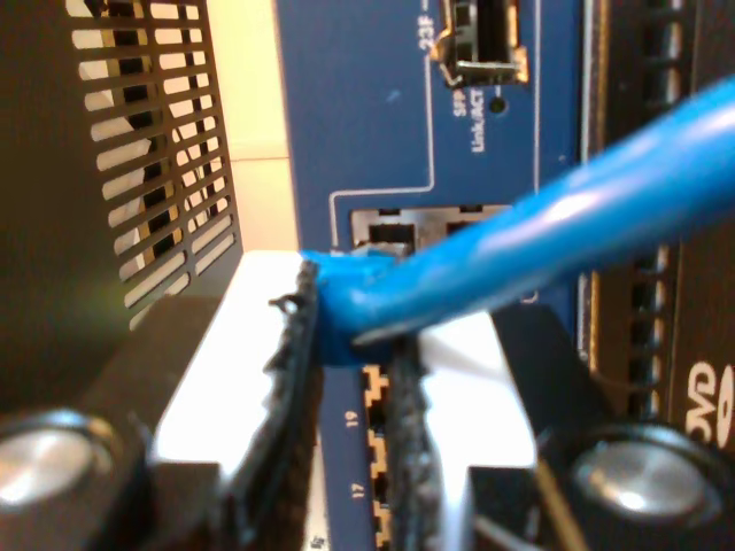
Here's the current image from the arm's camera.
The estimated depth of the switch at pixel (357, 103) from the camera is 11 centimeters.
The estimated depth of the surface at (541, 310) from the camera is 9 centimeters.
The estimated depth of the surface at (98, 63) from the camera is 34 centimeters.
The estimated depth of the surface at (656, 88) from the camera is 9 centimeters.
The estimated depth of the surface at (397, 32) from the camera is 10 centimeters.
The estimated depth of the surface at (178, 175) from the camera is 44 centimeters.
